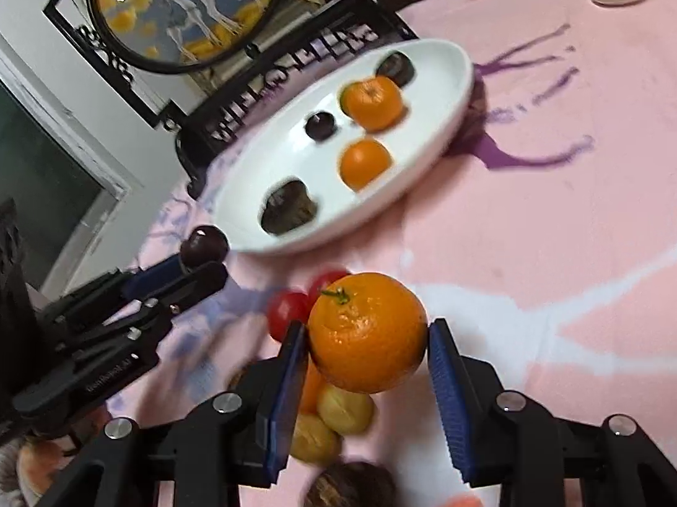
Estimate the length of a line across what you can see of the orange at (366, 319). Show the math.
Physical size ≈ 3.9 cm
Edge pixels: (361, 273), (374, 392)
Apparent size = √((374 - 361)² + (392 - 273)²) = 120 px
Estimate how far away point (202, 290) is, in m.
0.20
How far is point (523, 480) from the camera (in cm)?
5.1
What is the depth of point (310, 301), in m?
0.20
